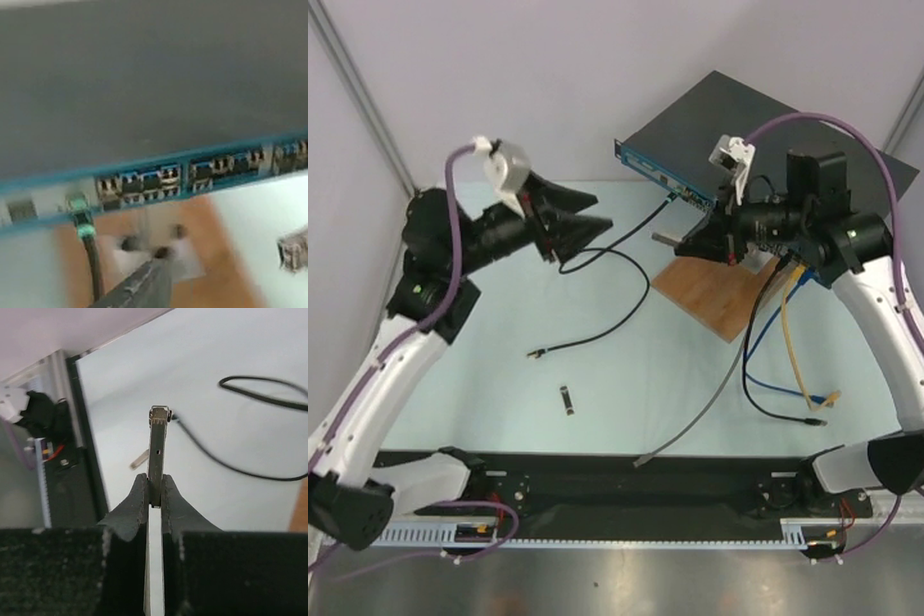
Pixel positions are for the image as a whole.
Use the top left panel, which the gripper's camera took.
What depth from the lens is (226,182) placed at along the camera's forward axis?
41.4 centimetres

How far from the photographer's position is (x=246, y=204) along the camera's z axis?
80.5 cm

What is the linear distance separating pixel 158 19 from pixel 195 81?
0.127 meters

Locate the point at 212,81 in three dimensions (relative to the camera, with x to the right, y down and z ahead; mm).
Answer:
(50, -61, 474)

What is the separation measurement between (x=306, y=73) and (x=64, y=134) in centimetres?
21.2

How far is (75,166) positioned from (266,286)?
38.2cm

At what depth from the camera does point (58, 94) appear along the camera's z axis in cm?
46.7

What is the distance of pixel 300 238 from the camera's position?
0.235 m

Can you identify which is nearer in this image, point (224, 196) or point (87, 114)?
point (87, 114)

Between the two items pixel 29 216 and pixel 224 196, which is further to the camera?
pixel 224 196

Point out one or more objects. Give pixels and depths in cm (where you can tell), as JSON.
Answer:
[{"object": "switch", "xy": [88, 77], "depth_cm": 48.6}, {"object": "dark lead", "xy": [95, 269]}]

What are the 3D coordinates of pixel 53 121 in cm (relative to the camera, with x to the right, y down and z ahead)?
(-7.2, -2.3, 43.5)

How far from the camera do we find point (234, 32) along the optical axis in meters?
0.548

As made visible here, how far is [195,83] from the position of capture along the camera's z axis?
0.473 m

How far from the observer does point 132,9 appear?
1.960 ft

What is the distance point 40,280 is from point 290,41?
1.387 feet

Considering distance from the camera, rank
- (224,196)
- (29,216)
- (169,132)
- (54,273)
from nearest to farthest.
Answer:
(29,216)
(169,132)
(54,273)
(224,196)

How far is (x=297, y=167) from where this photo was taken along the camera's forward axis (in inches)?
16.57
